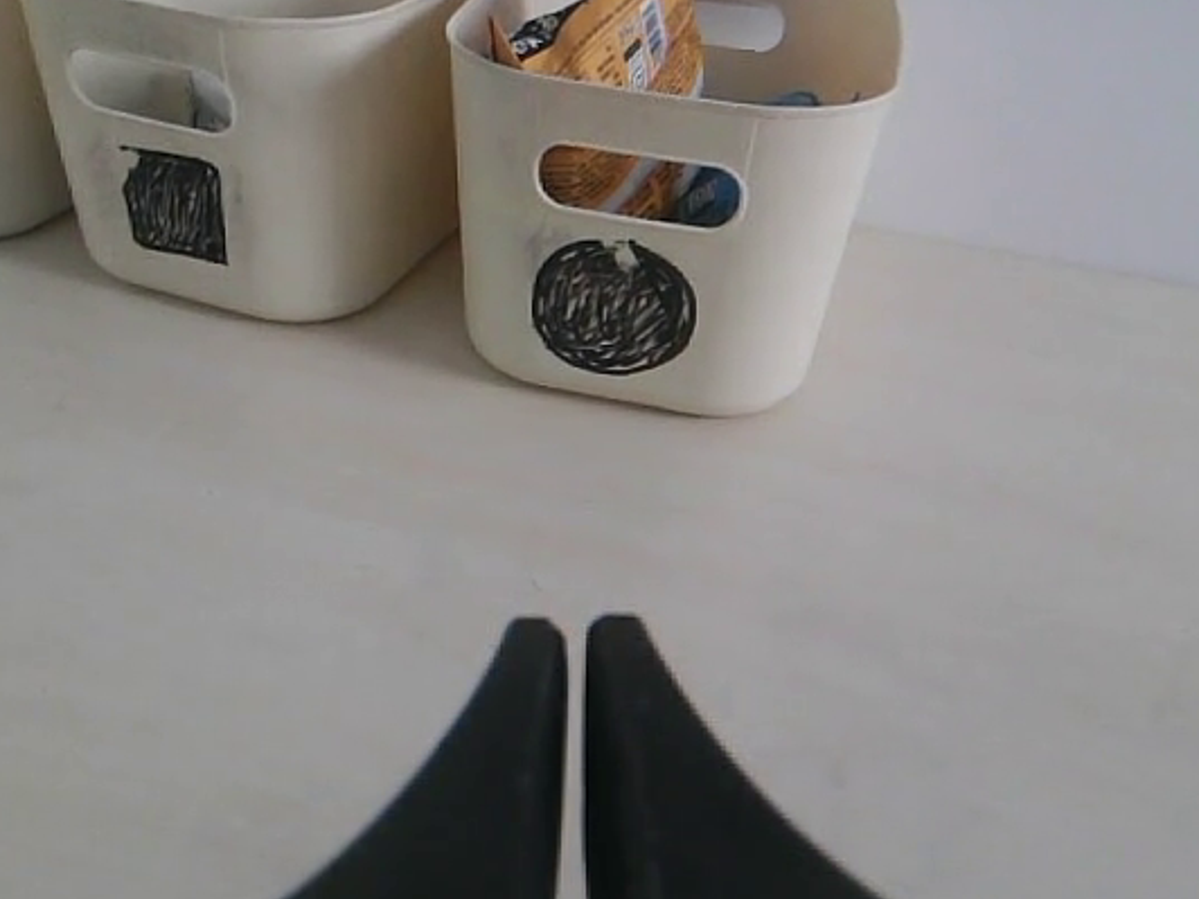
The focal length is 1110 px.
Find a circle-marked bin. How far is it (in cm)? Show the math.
Pixel: (634, 309)
Endpoints: (460, 148), (860, 200)
Apparent size = sqrt((860 - 460)^2 + (200 - 148)^2) = 403 px
Physical size ≈ 15.9 cm
Depth = focal length * physical size / apparent size = 1110 * 15.9 / 403 = 43.8 cm
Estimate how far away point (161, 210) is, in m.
0.492
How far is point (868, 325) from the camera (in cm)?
55.7
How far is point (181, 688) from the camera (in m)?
0.341
